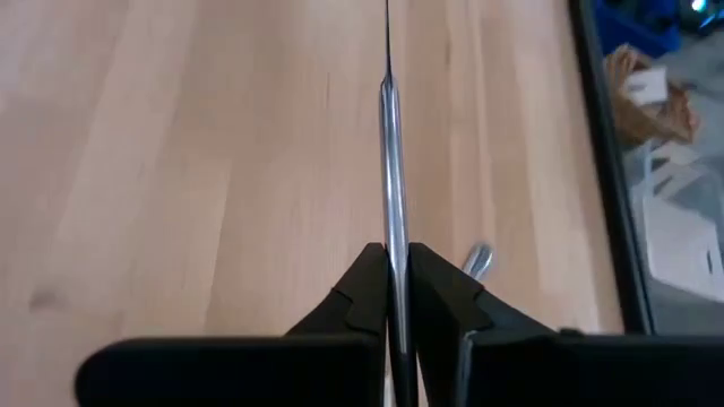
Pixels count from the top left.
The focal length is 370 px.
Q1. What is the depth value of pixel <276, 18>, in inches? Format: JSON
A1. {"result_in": 12.7}

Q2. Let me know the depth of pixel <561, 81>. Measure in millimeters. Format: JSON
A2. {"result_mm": 439}

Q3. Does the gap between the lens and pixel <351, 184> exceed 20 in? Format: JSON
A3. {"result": false}

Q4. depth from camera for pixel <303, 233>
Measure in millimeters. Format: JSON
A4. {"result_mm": 275}

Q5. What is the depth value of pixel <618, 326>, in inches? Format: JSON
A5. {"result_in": 14.0}

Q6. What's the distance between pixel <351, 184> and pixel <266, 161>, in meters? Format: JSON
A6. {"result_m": 0.069}

